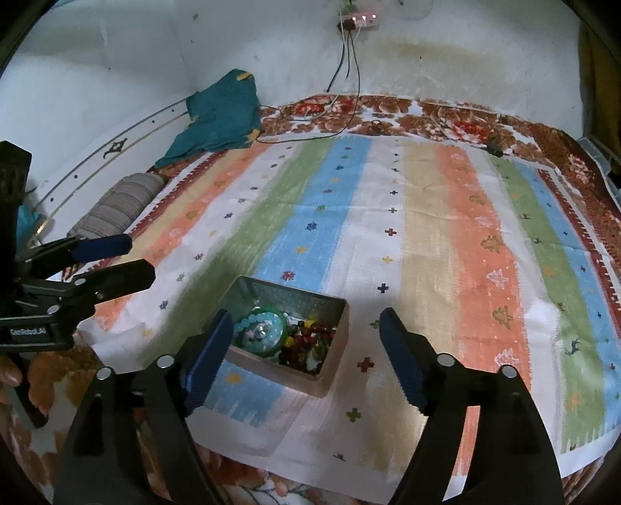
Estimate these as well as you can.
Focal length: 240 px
Question: In this image, which is closer: the teal garment located at (221, 116) or the surface at (368, 397)?
Answer: The surface at (368, 397).

Question: In this image, which is closer: the striped cloth located at (388, 217) or the small metal tin located at (333, 351)?
Answer: The small metal tin.

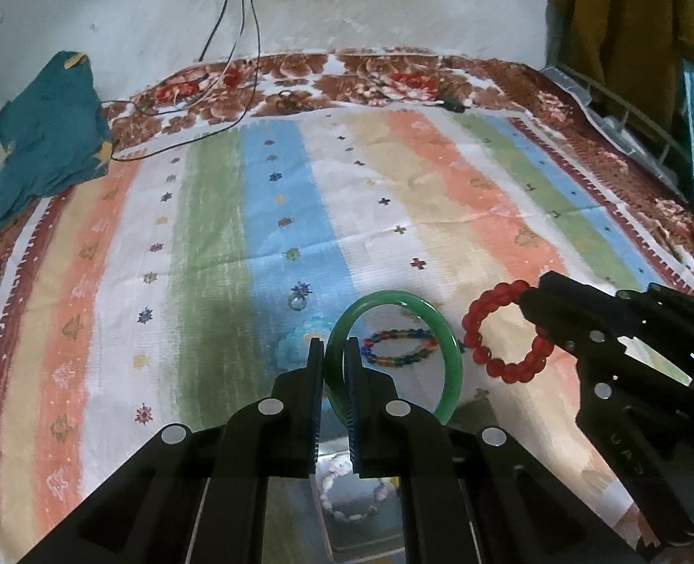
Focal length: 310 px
Question: In this image, which is closer: the surface at (410, 434) or the surface at (481, 180)?
Answer: The surface at (410, 434).

Question: In this image, which is closer: the surface at (368, 263) or the bed located at (378, 202)?
Answer: The surface at (368, 263).

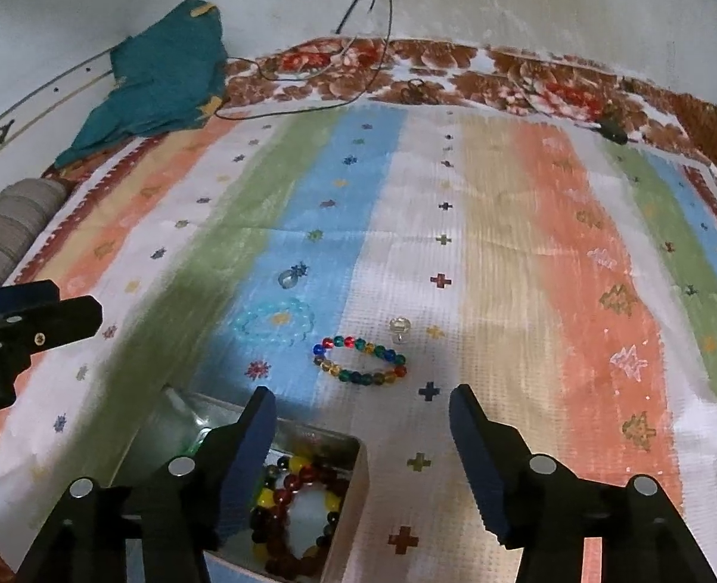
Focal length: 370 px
Question: In this image, which is closer: the surface at (132, 264) or the surface at (311, 551)?
Answer: The surface at (311, 551).

Question: In this image, which is closer: the surface at (219, 303) or the surface at (556, 486)?
Answer: The surface at (556, 486).

